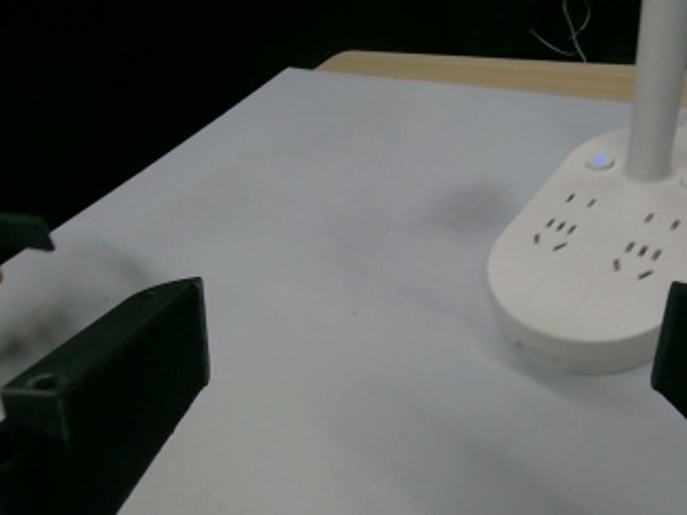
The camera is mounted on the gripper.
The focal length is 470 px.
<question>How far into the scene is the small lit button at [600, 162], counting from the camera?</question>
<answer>27.2 cm</answer>
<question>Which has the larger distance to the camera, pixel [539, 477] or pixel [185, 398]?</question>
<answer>pixel [539, 477]</answer>
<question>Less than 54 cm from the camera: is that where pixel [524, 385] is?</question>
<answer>yes</answer>
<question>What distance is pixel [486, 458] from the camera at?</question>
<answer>21.0 cm</answer>
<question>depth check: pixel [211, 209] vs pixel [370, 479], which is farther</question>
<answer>pixel [211, 209]</answer>
